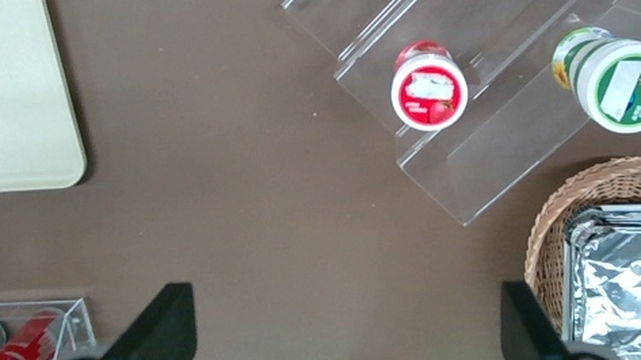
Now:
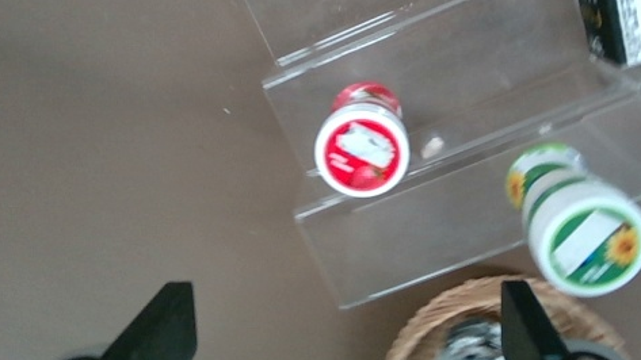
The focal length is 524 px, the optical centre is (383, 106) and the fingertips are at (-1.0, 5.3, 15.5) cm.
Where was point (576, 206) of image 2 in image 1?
[603, 63]
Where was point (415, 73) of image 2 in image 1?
[449, 20]
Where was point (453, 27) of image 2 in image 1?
out of view
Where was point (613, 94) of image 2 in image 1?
out of view
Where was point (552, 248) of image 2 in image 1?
[597, 103]
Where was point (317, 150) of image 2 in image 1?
[395, 105]
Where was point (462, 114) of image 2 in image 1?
[501, 37]
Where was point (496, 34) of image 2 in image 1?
out of view
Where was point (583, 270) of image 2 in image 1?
[631, 110]
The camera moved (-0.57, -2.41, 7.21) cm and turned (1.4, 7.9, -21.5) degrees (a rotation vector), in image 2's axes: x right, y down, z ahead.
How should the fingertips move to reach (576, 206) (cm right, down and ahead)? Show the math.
Match in image 1: (603, 63)
Lens distortion: small
With the camera's turn undone = (603, 63) rotated by (-1.4, -7.9, 21.5) degrees = (522, 144)
Parallax in y = 144 − 206 = -62 px
Pixels from centre = 144 − 106 = 38 px
Depth = (focal length × move down − pixels from centre × move ahead) / parallax = (524 × (-2.41) − 38 × 7.21) / (-62) = (-1262.84 − 273.98) / (-62) = -1536.82 / (-62) = 24.8 cm
Right of the camera = (x − centre x) × depth / focal length = (576 − 383) × 24.8 / 524 = 9.1 cm
Down from the camera = (y − centre y) × depth / focal length = (206 − 106) × 24.8 / 524 = 4.7 cm
From the fingertips = (right, down, depth) − fingertips = (9.1, 4.7, 24.8) − (-1.0, 5.3, 15.5) = (10.1, -0.6, 9.3) cm
Would closing now pinch that exact spot? no
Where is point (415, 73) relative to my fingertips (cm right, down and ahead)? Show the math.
Match in image 1: (449, 20)
Lens distortion: small
With the camera's turn undone = (449, 20) rotated by (-1.4, -7.9, 21.5) degrees = (402, 50)
Parallax in y = 50 − 73 = -23 px
Pixels from centre = 50 − 106 = -56 px
Depth = (focal length × move down − pixels from centre × move ahead) / parallax = (524 × (-2.41) − (-56) × 7.21) / (-23) = (-1262.84 − (-403.76)) / (-23) = -859.08 / (-23) = 37.4 cm
Right of the camera = (x − centre x) × depth / focal length = (415 − 383) × 37.4 / 524 = 2.3 cm
Down from the camera = (y − centre y) × depth / focal length = (73 − 106) × 37.4 / 524 = -2.4 cm
From the fingertips = (right, down, depth) − fingertips = (2.3, -2.4, 37.4) − (-1.0, 5.3, 15.5) = (3.3, -7.7, 21.9) cm
Would closing now pinch that exact spot? no
